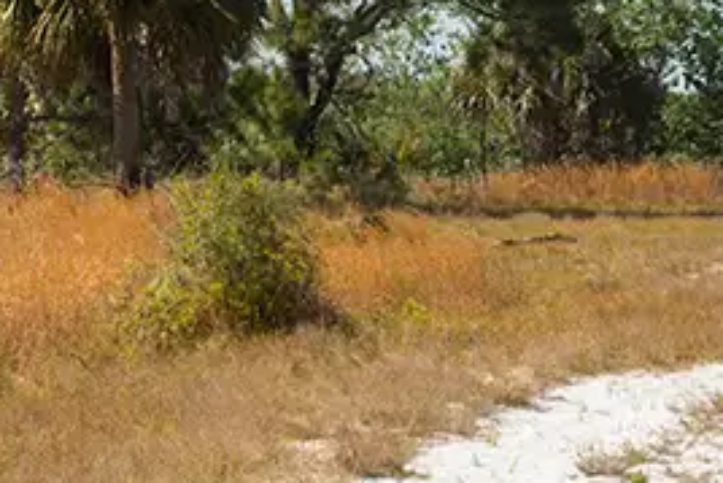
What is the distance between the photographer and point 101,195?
2183 cm

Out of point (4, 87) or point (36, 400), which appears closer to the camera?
point (36, 400)

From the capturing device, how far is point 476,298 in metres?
16.4

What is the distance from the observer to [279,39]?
34095 mm

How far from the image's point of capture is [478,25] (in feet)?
125

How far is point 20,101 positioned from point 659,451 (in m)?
19.6

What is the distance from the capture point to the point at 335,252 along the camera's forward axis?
18.3 m

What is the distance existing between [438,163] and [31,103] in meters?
18.0

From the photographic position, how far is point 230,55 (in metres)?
24.1

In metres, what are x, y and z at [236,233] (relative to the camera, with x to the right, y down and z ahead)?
(-1.08, -0.07, 14.09)

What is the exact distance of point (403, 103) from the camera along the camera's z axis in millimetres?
47007

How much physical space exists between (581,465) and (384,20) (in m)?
30.2

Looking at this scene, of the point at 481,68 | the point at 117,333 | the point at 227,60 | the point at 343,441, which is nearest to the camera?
the point at 343,441

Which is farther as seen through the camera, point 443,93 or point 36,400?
point 443,93

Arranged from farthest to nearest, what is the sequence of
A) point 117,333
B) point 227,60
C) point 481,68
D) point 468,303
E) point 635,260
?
point 481,68 > point 227,60 > point 635,260 > point 468,303 > point 117,333

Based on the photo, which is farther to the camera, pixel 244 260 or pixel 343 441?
pixel 244 260

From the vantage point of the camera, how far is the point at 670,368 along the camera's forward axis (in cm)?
1313

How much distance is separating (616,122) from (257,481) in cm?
3527

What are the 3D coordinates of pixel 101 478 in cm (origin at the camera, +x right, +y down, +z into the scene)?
(-133, 121, 845)

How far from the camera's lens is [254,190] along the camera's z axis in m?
14.6

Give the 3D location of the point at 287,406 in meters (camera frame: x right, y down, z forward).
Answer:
(-0.48, 1.06, 10.58)

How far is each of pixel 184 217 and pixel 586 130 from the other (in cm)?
2917

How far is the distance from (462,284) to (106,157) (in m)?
12.7
